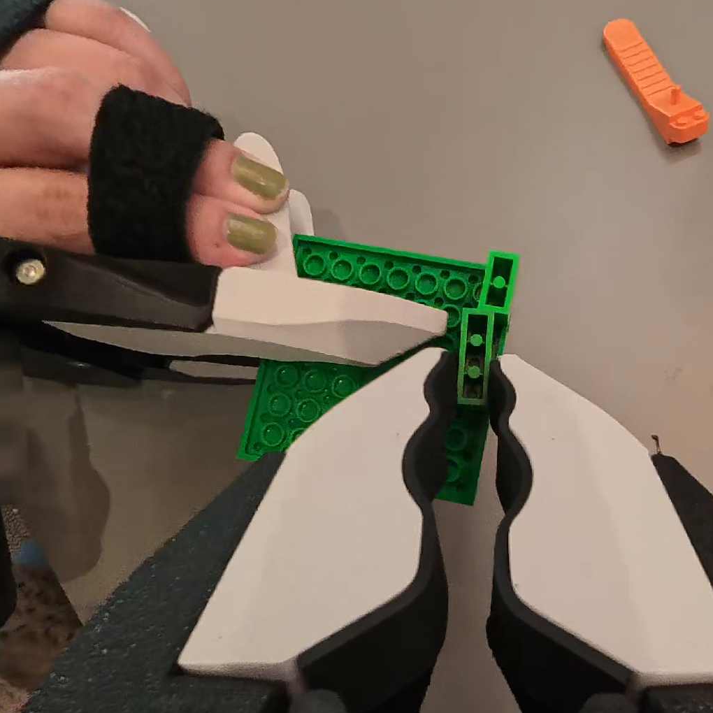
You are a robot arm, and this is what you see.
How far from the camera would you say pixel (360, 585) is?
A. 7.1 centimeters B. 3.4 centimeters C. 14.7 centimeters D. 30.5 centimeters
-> A
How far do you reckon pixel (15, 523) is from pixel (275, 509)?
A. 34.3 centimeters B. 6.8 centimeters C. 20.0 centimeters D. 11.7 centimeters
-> C
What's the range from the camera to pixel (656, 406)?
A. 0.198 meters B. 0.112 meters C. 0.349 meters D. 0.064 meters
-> A
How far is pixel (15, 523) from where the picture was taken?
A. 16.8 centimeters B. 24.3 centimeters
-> B
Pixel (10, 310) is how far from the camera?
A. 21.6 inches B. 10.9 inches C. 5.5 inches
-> C
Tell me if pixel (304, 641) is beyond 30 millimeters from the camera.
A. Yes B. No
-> A
